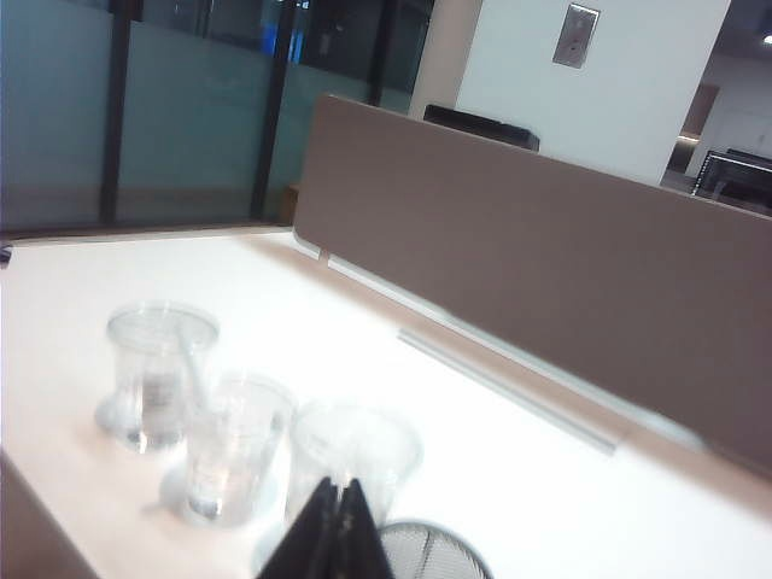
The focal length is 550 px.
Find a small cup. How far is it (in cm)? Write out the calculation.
Pixel: (237, 428)
Endpoints: (187, 431), (269, 464)
Apparent span = √((269 − 187)² + (464 − 431)²) = 88 px
Real span ≈ 6.9 cm
Depth = focal length × real span ÷ apparent span = 550 × 6.9 ÷ 88 = 43.1 cm
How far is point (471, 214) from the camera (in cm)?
94.9
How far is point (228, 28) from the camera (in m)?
3.07
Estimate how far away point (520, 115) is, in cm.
223.5
